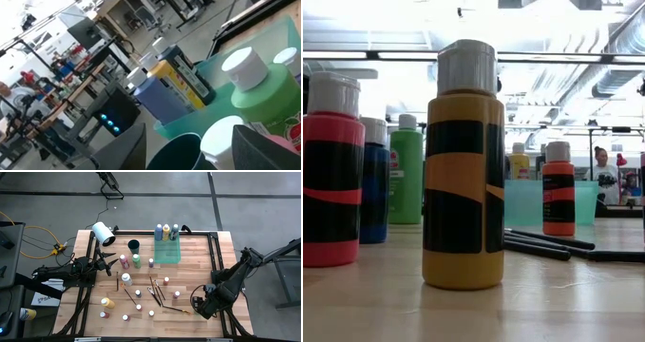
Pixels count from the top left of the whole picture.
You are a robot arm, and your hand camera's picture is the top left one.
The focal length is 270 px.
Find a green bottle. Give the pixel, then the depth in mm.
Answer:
(285, 115), 183 mm

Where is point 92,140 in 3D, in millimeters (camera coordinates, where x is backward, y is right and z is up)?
(-3531, -735, -709)

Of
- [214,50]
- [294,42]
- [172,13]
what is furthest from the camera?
[172,13]

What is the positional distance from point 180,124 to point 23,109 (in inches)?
118.91

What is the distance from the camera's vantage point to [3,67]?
3.637 meters

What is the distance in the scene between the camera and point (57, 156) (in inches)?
130.99

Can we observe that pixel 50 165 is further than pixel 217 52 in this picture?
Yes

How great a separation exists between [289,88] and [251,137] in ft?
0.372

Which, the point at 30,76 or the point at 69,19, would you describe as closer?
the point at 30,76

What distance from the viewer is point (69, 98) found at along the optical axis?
3.052 m

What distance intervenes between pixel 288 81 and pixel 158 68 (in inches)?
12.20

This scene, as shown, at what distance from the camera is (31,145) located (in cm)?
367.3

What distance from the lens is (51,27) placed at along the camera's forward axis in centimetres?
421.7

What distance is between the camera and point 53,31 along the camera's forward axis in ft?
13.776

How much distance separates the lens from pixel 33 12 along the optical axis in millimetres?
4289

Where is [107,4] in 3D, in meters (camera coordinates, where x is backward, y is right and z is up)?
(-4.791, -0.725, 1.376)

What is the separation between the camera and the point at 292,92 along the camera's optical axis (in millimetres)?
183

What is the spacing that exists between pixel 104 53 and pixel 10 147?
5.470ft
